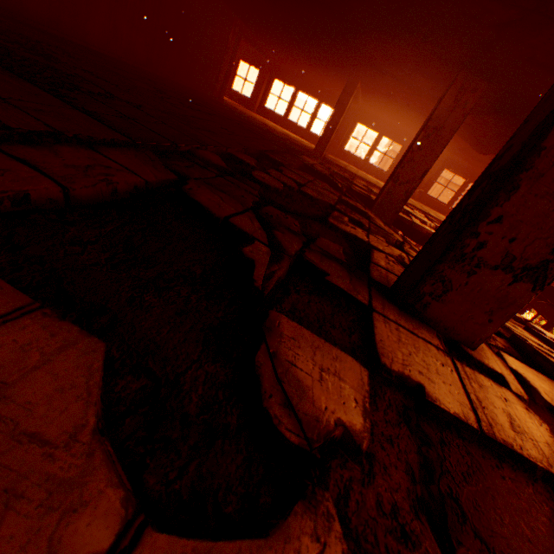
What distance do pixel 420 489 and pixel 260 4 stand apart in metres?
10.2

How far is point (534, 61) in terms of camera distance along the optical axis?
388 cm

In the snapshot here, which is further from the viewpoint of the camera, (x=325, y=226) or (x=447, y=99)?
(x=447, y=99)

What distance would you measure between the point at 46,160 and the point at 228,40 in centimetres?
1186

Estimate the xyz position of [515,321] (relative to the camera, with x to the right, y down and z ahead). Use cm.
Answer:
(420, 79, 488)

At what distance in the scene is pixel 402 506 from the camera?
86 cm

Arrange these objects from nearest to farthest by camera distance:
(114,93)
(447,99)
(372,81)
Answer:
1. (114,93)
2. (447,99)
3. (372,81)

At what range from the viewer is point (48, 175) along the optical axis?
1.36 metres

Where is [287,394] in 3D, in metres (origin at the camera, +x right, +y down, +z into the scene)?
(0.04, 0.38, 0.90)

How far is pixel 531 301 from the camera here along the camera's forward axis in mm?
10430

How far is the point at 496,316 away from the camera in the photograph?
70.0 inches

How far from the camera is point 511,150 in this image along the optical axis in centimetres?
161

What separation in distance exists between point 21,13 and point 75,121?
17.7 ft

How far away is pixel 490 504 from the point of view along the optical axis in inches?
39.3

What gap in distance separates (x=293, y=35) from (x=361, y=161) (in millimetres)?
7805

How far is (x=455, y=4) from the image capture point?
3.60 meters

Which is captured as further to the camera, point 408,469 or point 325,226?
point 325,226

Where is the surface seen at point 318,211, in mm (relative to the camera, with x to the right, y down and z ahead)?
(528, -839, 3555)

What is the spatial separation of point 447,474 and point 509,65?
593 centimetres

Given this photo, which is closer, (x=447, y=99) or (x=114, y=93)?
(x=114, y=93)

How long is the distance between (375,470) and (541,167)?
5.51 feet

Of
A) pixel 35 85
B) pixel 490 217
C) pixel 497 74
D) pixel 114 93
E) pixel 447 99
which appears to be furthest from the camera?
pixel 447 99

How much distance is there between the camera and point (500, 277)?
66.3 inches
